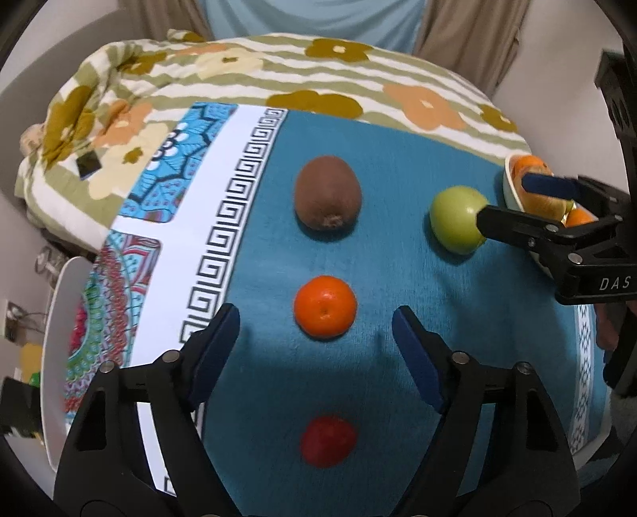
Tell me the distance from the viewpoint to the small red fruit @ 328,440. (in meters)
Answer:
0.099 m.
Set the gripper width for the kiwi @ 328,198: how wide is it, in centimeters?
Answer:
4.7 cm.
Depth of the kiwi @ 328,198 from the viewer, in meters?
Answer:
0.160 m.
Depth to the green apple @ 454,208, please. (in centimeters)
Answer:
15.7 cm.
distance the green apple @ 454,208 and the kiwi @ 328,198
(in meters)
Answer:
0.092 m.
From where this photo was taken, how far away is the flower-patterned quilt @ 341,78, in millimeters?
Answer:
659 mm.
